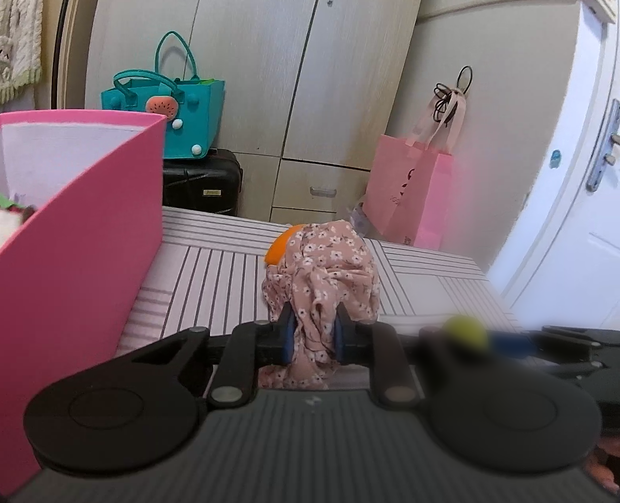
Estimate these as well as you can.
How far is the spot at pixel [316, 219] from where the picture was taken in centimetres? ~113.9 centimeters.
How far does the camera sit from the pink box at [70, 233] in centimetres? ~8.7 centimeters.
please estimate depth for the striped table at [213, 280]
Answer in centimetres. ~22.0 centimeters.
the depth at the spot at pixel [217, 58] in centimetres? ~71.1 centimeters.
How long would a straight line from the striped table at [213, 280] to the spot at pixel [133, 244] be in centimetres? ~7.2 centimeters.
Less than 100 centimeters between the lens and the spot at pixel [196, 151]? Yes.
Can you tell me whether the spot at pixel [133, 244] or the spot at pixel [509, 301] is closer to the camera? The spot at pixel [133, 244].
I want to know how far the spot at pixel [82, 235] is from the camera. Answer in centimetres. ~9.7 centimeters.
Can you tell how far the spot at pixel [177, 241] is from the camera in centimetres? ~24.5 centimeters.
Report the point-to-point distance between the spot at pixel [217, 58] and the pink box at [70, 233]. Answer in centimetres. ~86.2 centimeters.
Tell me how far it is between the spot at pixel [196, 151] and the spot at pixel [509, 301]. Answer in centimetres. ~84.7 centimeters.
